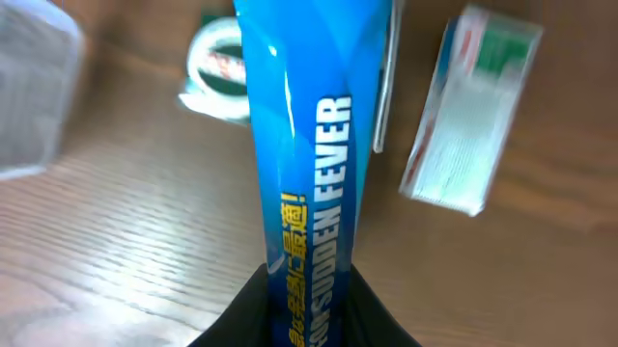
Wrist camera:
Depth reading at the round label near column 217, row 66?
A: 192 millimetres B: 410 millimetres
A
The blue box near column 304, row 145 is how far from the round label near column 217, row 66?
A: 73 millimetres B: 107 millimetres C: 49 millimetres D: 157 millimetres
D
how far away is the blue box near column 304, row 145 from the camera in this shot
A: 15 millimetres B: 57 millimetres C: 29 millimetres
B
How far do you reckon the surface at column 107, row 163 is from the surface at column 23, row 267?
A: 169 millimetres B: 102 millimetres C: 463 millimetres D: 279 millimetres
B
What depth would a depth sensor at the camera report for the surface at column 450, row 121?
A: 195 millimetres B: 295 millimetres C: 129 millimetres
A
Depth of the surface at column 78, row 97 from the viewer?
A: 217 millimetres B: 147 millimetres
A
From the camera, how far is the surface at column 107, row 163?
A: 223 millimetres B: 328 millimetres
A
